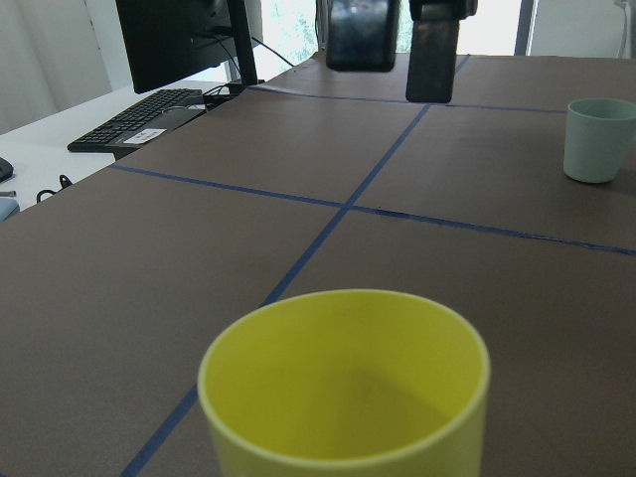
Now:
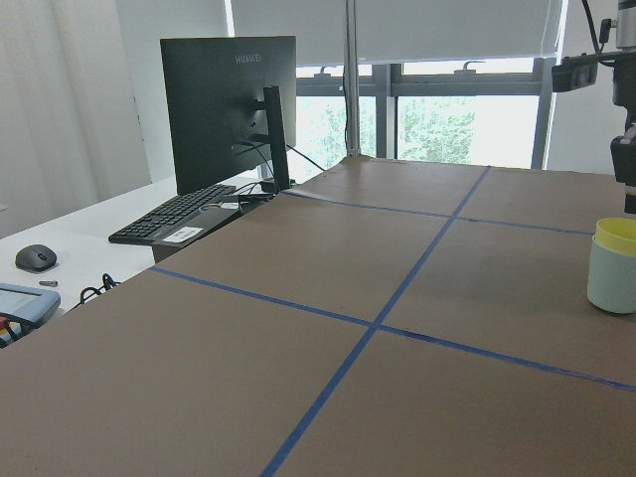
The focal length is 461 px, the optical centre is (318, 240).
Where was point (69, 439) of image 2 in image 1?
[28, 326]
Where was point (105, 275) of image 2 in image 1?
[62, 177]
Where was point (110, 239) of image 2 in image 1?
[70, 148]
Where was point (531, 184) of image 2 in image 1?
[511, 69]
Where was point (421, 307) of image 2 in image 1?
[395, 187]
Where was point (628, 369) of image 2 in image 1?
[603, 231]
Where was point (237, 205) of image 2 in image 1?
[202, 106]
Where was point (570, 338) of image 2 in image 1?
[546, 207]
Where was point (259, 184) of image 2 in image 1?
[227, 86]
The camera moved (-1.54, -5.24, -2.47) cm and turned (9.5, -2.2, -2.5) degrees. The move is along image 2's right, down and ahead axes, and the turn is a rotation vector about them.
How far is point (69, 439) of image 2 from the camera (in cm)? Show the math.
In image 1: (28, 326)
Lens distortion: small
With the camera's turn undone = (28, 326) rotated by (-9.5, 2.2, 2.5) degrees = (35, 392)
Shift in y = 392 - 439 = -47 px
Pixels from centre = 392 - 240 = 152 px
Depth = (focal length × move down - pixels from centre × move ahead) / shift = (461 × (-5.24) - 152 × (-2.47)) / (-47) = (-2415.64 - (-375.44)) / (-47) = -2040.2 / (-47) = 43.4 cm
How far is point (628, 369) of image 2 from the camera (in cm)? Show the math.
In image 1: (603, 231)
Lens distortion: small
With the camera's turn undone = (603, 231) rotated by (-9.5, 2.2, 2.5) degrees = (630, 322)
Shift in y = 322 - 369 = -47 px
Pixels from centre = 322 - 240 = 82 px
Depth = (focal length × move down - pixels from centre × move ahead) / shift = (461 × (-5.24) - 82 × (-2.47)) / (-47) = (-2415.64 - (-202.54)) / (-47) = -2213.1 / (-47) = 47.1 cm
